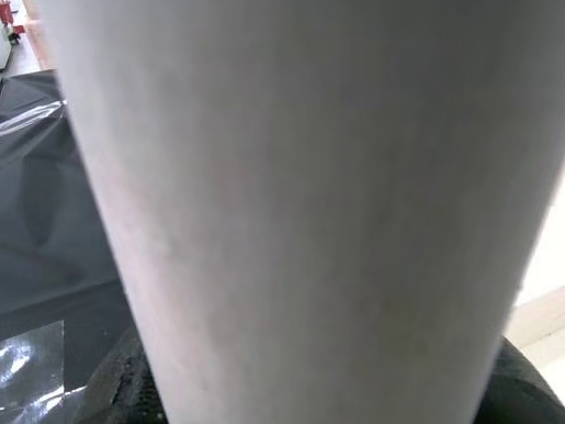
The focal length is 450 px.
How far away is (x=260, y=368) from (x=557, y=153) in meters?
0.04

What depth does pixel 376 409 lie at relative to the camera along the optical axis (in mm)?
63

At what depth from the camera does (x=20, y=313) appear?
254 mm

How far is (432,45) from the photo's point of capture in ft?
0.14

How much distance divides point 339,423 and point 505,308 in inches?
1.12

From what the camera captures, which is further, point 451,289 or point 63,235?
point 63,235

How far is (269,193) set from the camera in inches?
1.85

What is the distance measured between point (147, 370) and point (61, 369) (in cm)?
19.4

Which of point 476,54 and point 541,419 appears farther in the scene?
point 541,419

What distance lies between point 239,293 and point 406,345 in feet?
0.07

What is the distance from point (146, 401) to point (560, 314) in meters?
0.24

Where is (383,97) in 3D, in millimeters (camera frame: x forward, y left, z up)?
(43, -9, 11)

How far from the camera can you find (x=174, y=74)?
4.2 cm

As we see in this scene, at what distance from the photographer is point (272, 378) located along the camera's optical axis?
5.9 cm

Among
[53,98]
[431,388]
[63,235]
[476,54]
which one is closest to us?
[476,54]

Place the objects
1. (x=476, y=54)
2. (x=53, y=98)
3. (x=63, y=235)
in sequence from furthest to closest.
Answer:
(x=53, y=98), (x=63, y=235), (x=476, y=54)

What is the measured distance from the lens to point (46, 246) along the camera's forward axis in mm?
303

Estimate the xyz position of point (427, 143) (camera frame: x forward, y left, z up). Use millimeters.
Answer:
(45, -14, 7)

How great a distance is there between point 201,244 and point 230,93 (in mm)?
18

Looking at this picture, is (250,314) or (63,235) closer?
(250,314)

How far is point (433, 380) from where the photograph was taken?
61 mm

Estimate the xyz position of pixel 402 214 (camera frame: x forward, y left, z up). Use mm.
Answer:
(48, -13, 0)

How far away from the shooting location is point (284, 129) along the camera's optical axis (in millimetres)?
44
